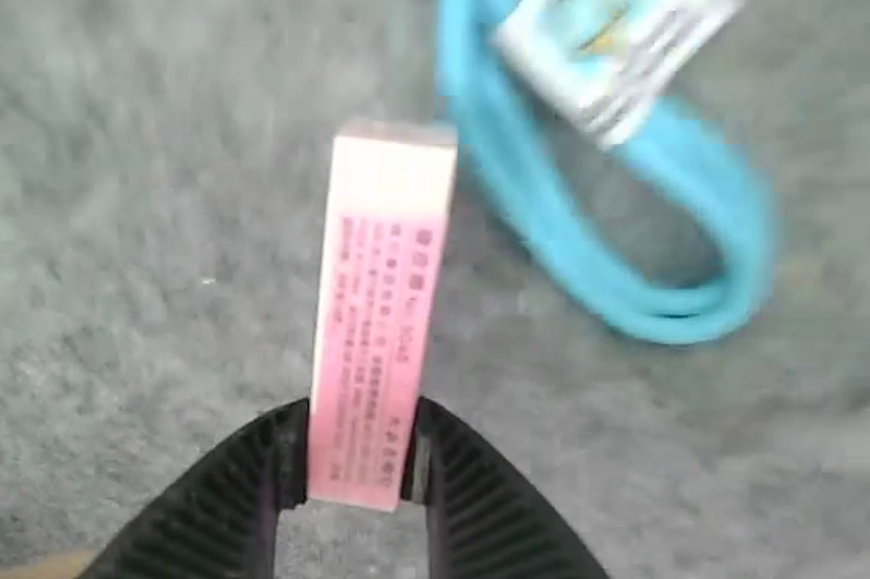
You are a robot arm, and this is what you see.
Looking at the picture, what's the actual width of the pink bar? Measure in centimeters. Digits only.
1.8
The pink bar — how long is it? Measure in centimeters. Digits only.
6.9
